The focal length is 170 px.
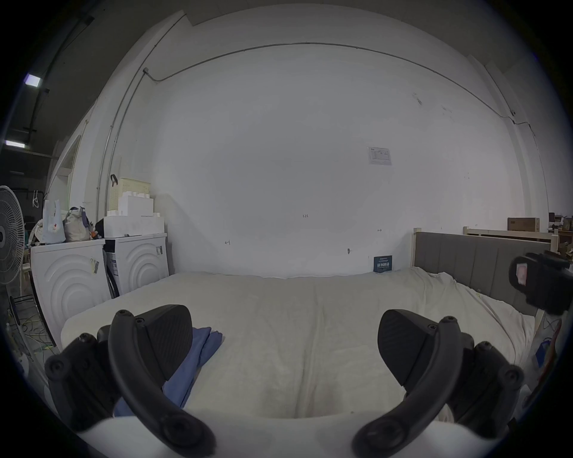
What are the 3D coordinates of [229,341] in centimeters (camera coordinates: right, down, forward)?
(-19.2, 37.6, 46.5)

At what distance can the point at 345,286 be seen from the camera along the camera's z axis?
37.72 inches

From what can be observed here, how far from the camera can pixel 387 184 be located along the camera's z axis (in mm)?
1227

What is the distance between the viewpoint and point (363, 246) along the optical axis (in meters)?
1.255

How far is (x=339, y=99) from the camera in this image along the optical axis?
1234 millimetres

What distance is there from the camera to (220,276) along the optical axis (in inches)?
46.95

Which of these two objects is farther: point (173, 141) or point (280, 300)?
point (173, 141)

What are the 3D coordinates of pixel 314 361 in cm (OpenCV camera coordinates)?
(7.8, 37.2, 38.0)

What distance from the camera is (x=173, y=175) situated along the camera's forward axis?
1.374 meters

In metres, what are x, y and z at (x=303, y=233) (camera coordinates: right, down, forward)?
(0.128, 0.033, 1.289)

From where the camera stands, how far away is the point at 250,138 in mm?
1305

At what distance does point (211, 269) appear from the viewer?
4.440 feet

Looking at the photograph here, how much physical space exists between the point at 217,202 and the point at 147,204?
623 mm

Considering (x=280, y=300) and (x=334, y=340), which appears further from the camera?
(x=280, y=300)

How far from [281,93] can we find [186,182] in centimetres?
123.5

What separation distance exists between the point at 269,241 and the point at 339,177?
2.459 ft

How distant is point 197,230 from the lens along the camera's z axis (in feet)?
4.463

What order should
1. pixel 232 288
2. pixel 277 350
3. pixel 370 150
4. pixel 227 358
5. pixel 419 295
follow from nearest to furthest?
pixel 227 358, pixel 277 350, pixel 419 295, pixel 232 288, pixel 370 150

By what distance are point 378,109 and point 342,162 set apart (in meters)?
0.759

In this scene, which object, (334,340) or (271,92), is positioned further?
(271,92)

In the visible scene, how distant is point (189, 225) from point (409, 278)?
1.780 meters

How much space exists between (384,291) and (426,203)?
1.029 m

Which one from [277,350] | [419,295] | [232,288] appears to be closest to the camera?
[277,350]
